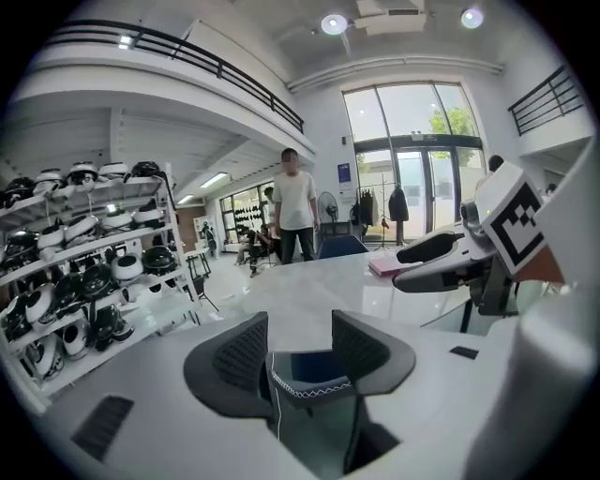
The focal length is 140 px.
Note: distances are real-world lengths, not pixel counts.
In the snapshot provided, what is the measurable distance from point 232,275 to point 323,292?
377.1 cm

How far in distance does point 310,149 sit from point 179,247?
12.106 ft

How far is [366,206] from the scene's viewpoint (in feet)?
10.094

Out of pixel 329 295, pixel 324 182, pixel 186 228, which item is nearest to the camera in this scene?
pixel 329 295

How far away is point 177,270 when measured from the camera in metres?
1.075

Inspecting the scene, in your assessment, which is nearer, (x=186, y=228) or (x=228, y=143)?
(x=228, y=143)

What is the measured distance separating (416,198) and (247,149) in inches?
166.67

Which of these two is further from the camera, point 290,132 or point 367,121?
point 367,121

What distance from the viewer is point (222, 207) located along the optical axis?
571.4 cm

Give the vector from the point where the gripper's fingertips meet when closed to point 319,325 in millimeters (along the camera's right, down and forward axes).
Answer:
(54, 207, 292)

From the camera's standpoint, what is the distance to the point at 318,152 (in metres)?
3.541

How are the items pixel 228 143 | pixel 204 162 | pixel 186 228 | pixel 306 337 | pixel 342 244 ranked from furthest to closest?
pixel 186 228 → pixel 204 162 → pixel 228 143 → pixel 342 244 → pixel 306 337

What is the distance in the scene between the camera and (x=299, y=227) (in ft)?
5.733

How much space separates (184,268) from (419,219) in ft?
15.157

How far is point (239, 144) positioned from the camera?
2.198 metres

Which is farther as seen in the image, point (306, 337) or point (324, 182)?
point (324, 182)

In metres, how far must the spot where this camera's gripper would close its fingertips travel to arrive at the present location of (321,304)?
0.441

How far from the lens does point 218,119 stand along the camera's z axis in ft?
4.247

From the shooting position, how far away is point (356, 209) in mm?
3364

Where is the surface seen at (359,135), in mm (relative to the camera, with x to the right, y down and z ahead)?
(1604, -2854, 3094)

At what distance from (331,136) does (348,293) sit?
13.695 ft

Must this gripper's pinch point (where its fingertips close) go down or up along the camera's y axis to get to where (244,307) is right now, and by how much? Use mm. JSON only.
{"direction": "down", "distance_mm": 219}

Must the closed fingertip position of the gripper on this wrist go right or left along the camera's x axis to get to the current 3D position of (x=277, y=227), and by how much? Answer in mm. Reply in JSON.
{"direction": "left", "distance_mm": 288}

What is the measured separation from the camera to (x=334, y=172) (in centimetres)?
350.2

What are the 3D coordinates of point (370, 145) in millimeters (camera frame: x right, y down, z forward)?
(1854, -2510, 3041)

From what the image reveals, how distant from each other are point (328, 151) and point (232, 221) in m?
4.698

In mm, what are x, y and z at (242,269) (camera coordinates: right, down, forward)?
(-1723, 831, 4071)
